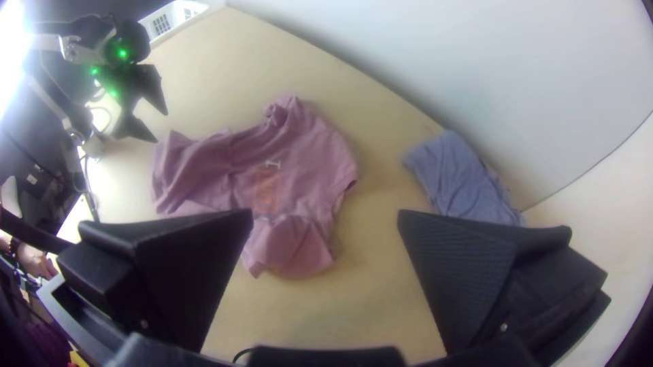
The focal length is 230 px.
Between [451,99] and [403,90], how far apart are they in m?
0.18

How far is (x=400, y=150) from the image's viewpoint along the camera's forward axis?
0.51 meters

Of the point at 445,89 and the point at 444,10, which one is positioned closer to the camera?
the point at 444,10

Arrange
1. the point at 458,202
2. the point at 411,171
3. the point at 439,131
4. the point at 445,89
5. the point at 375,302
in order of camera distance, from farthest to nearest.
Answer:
the point at 445,89, the point at 439,131, the point at 411,171, the point at 458,202, the point at 375,302

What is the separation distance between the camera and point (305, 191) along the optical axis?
0.43m

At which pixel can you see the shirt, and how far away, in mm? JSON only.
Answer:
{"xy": [306, 163], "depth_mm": 465}

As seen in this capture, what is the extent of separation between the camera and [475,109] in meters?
0.64

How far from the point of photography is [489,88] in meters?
0.56

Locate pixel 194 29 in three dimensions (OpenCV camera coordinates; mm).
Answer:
(-486, -465, 667)

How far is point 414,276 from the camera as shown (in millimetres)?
376

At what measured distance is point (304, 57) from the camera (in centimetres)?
62.5

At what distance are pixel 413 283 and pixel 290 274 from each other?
0.742ft

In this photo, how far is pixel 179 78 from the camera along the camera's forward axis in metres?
0.54

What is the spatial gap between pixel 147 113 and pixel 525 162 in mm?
1179

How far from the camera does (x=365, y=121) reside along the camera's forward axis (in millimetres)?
537

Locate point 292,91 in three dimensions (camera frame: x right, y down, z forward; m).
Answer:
(-0.084, -0.157, 0.554)

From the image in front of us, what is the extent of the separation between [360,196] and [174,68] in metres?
0.64
